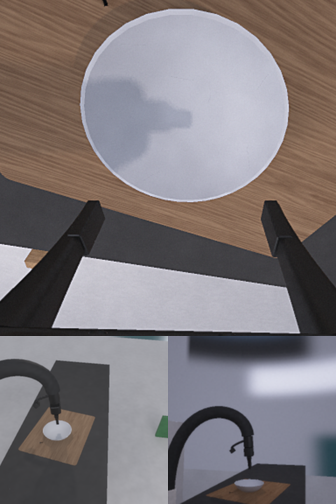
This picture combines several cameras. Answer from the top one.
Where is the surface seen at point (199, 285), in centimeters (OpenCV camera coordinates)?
(29.6, 107.6, 206.6)

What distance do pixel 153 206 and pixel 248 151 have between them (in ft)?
0.51

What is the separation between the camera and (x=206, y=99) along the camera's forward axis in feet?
0.69

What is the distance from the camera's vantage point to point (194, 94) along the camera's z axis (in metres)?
0.21

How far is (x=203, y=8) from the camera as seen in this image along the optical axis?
17.3 cm

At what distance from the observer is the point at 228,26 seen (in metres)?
0.14

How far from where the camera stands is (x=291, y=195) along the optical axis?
27.6 centimetres

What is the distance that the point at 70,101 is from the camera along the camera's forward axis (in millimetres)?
235

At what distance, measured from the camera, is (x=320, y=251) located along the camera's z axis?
1.120 ft

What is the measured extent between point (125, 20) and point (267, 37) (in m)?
0.12

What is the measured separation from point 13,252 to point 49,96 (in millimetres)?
2221

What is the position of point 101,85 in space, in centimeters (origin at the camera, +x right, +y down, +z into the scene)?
(-5.3, -6.6, 19.0)

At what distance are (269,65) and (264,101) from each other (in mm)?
36

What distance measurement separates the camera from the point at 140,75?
202mm

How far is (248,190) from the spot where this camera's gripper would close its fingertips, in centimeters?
17.8

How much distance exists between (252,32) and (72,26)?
14.6 centimetres

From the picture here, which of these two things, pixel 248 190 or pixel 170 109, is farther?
pixel 248 190

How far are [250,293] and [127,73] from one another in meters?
2.40

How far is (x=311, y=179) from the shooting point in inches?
10.12

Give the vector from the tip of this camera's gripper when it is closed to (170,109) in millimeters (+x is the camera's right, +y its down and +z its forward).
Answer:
(-5, -81, 94)

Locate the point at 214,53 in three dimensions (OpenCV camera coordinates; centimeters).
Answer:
(3.7, -9.1, 17.9)
